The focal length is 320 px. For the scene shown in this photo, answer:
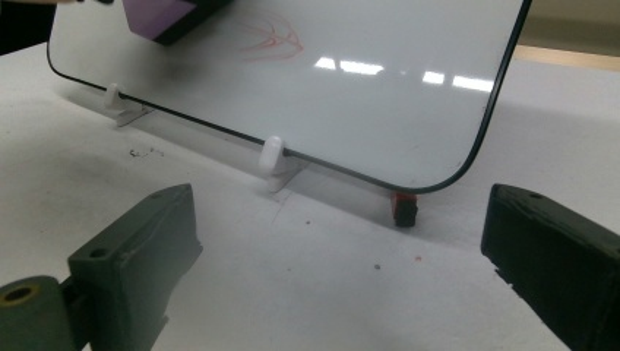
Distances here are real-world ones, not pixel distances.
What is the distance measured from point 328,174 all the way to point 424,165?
0.236 ft

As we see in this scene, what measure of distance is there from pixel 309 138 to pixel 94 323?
0.140 meters

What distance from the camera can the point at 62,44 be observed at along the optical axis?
0.992 feet

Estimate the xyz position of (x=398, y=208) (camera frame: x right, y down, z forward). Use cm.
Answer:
(4.9, 1.8, 17.4)

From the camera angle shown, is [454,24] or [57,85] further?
[57,85]

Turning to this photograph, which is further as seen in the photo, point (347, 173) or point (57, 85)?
point (57, 85)

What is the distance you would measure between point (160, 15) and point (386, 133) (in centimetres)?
16.9

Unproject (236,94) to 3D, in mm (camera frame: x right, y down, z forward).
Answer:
(-48, -54, 209)

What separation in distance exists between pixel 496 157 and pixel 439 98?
3.72 inches

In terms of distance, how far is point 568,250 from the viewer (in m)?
0.066

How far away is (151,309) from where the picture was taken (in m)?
0.070

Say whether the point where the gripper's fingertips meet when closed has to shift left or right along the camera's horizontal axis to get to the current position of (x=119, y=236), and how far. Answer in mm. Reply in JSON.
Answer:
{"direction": "left", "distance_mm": 49}

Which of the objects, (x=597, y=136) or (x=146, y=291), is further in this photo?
(x=597, y=136)

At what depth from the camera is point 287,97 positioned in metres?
0.192

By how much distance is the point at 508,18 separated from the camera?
144 millimetres

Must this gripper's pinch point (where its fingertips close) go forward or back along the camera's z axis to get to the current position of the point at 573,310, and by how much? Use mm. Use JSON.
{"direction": "back", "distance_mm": 46}

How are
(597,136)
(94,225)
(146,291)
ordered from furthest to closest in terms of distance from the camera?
(597,136), (94,225), (146,291)

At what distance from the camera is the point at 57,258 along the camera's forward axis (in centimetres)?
17.6

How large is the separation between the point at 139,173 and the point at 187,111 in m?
0.056

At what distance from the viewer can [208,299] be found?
15.4cm

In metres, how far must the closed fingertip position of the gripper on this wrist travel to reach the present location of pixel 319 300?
0.063

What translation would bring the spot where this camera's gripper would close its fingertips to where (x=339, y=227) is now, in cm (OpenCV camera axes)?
(0.9, 2.1, 6.9)

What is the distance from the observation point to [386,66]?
0.546 feet

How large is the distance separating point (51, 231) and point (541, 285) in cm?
24.1

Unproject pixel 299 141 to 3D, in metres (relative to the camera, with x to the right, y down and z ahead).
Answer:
(-0.006, -0.021, 0.188)

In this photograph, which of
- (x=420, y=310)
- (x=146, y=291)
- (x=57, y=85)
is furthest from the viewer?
(x=57, y=85)

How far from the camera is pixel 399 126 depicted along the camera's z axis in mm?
163
